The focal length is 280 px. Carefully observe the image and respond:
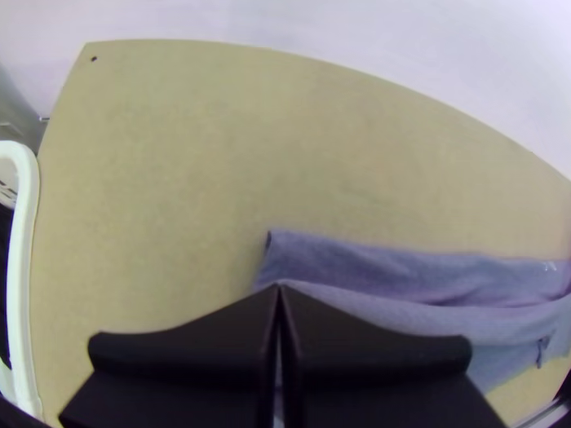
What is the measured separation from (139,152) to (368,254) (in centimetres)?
20.2

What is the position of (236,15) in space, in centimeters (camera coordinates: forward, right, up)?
(31.6, -6.5, 27.5)

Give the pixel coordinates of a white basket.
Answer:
[24, 263]

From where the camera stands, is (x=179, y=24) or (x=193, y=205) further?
(x=179, y=24)

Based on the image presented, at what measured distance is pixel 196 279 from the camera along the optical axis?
0.634 feet

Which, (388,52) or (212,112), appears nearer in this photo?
(212,112)

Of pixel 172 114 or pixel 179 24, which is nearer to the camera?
pixel 172 114

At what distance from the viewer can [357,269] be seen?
21.3 cm

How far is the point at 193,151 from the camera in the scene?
8.32 inches

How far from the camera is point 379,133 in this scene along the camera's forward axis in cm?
25.7

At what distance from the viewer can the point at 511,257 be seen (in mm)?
278

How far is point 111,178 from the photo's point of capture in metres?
0.192

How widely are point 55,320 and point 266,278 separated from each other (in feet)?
0.591

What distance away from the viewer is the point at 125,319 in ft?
0.571

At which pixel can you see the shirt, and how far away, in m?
(427,289), 0.228 m

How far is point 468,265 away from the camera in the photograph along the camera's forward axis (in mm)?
250

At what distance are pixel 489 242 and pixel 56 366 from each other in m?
0.459

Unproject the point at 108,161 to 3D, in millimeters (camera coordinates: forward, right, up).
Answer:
(193, -144, 44)

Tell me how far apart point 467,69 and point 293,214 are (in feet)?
1.325
